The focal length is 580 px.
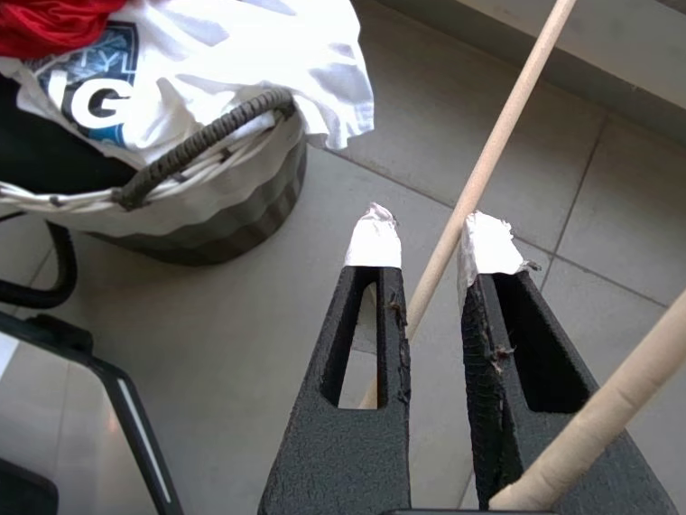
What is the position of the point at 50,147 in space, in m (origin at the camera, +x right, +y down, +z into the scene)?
(-0.213, -0.080, 0.444)

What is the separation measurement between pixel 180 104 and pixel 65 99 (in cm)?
8.6

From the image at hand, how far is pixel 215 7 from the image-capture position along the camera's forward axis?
440mm

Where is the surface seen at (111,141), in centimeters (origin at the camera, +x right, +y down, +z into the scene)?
(-16.0, -8.1, 41.9)

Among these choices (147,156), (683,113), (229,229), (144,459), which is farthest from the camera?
(683,113)

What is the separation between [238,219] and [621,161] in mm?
547

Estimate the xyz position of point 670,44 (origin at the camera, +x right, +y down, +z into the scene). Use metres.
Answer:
(0.379, -0.246, 0.653)

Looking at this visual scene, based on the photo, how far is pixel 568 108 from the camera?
818mm

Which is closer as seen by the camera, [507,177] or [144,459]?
[144,459]

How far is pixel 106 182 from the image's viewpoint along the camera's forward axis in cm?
43.8

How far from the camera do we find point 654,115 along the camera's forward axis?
0.782 metres

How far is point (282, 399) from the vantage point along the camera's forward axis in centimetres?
74.0

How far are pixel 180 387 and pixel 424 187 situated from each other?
40.5 cm

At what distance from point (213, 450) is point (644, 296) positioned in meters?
0.599

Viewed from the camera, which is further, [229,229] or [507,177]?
[507,177]

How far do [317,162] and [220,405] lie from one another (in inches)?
13.29

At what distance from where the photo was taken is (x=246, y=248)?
0.736 metres

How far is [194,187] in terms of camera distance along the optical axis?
431mm

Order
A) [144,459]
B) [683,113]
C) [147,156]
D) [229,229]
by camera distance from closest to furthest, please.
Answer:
[147,156]
[144,459]
[229,229]
[683,113]

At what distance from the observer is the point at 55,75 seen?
0.431 meters

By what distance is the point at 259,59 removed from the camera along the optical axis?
0.413 m

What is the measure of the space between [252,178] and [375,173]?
320mm

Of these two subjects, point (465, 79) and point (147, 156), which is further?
point (465, 79)
